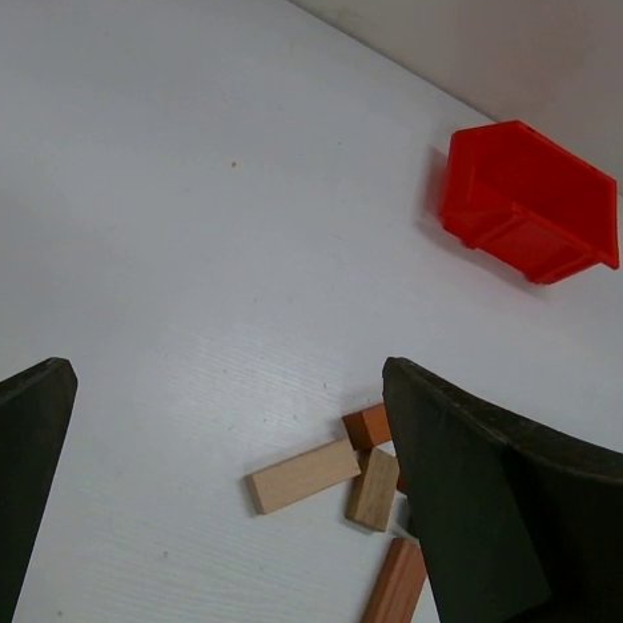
If air were blown at the red plastic bin @ (530,216) from the photo's middle outward, which way would the red plastic bin @ (530,216) be pushed, left or right?
A) right B) left
A)
In photo terms, if a rope tied to the red plastic bin @ (530,216) is pulled leftwards, does the red plastic bin @ (530,216) move away from the centre or toward the centre?
A) toward the centre B) away from the centre
A)
